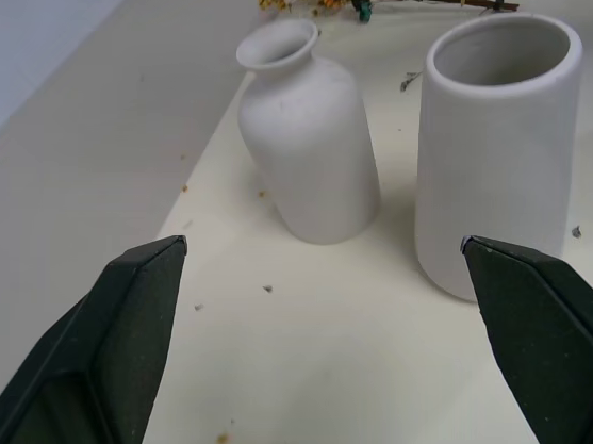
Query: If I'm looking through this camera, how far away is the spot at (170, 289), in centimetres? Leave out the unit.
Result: 9.2
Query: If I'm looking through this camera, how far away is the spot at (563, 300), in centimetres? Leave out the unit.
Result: 6.9
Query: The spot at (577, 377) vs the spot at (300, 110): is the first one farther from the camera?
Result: No
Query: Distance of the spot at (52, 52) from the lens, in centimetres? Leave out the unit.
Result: 62.2
